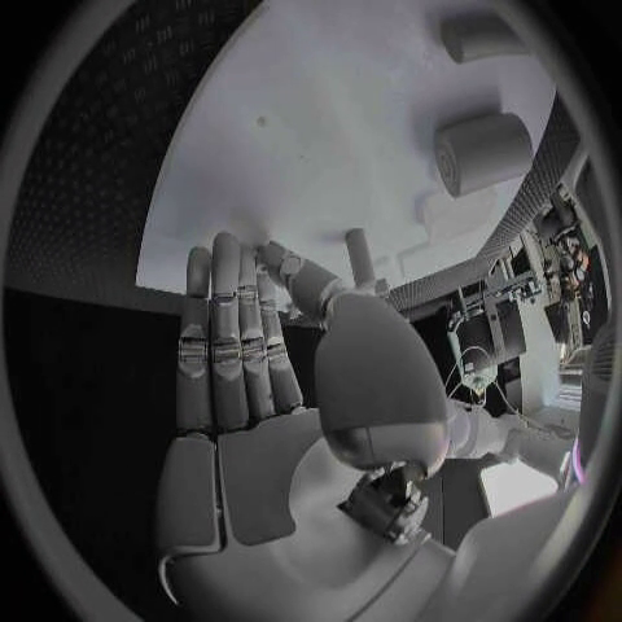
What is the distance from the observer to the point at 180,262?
127 millimetres

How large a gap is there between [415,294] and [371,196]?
1.459ft

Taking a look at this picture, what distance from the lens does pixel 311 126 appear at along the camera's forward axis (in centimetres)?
6.4

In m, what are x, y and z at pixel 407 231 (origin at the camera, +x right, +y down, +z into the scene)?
(0.104, -0.064, 0.153)

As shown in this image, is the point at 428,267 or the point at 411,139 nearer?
the point at 411,139

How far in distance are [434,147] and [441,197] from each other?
5.4cm

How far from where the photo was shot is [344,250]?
172 millimetres

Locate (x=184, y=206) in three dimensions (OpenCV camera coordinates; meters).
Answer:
(-0.074, -0.050, 0.083)

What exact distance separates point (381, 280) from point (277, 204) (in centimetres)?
20.1

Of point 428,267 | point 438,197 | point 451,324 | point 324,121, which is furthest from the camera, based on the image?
point 451,324

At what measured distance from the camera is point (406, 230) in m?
0.152

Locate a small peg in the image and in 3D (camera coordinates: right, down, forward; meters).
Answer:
[362, 257], at (0.041, -0.031, 0.122)

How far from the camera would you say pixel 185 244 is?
0.110 meters

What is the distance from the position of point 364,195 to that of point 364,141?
37mm

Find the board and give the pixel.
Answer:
[324,144]

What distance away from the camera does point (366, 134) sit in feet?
0.228

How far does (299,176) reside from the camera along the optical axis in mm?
89

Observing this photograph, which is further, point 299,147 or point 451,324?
point 451,324

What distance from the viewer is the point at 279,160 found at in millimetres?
77
